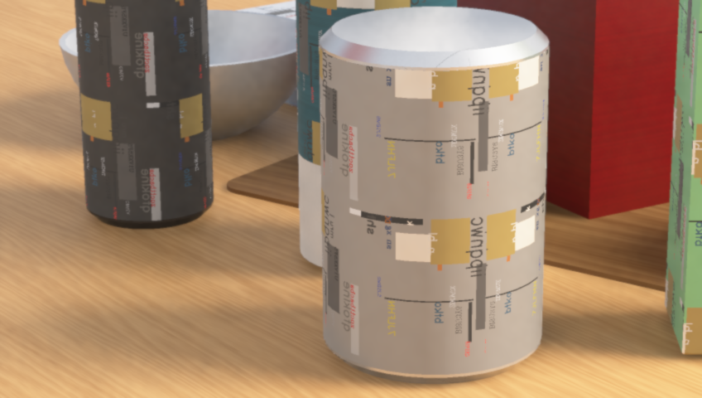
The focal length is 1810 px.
Please report the distance between the lens and the can at [433, 191]. Roughly is fine. Use a full sentence. -> In camera coordinates, the can at [433, 191] has a depth of 56 centimetres.
For this image, is point [345, 235] less than 30 centimetres away from the camera? -> Nope.
Range to point [233, 185]? Roughly is fine. Use a full sentence. -> The camera is separated from point [233, 185] by 78 centimetres.
Need depth of point [84, 244] from the camera. Roughly is fine. Use a full sentence. -> In this image, the depth of point [84, 244] is roughly 72 centimetres.
What is the depth value of point [543, 234]? Roughly is fine. Use a full sentence. -> The picture puts point [543, 234] at a depth of 60 centimetres.
which is nearer, point [278, 165] or point [402, 356]
Use a full sentence. -> Of point [278, 165] and point [402, 356], the lower depth value goes to point [402, 356].
distance camera point [557, 173]
Roughly is fine. Use a full sentence. -> The distance between the lens and point [557, 173] is 75 centimetres.
Let me check the distance from point [84, 244] to the can at [433, 191]. Roughly is fine. Use a full sentence. -> A straight line from point [84, 244] to the can at [433, 191] would be 21 centimetres long.
